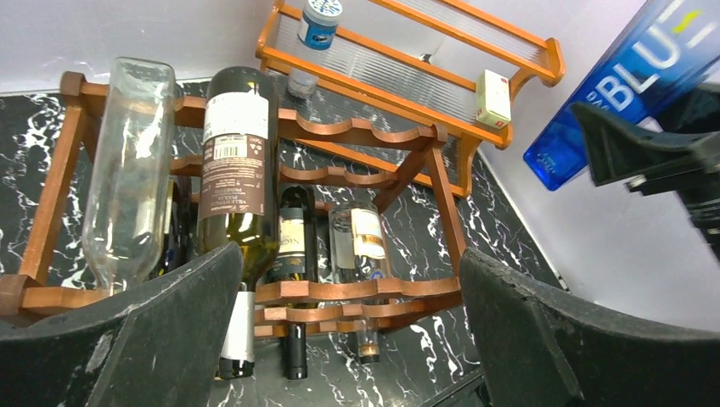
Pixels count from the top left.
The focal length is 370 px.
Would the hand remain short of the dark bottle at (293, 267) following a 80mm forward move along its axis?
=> yes
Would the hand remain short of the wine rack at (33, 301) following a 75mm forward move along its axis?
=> no
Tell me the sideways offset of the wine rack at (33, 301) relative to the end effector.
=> 231mm to the left
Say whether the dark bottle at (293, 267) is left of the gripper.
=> yes
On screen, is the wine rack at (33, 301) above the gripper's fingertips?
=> no
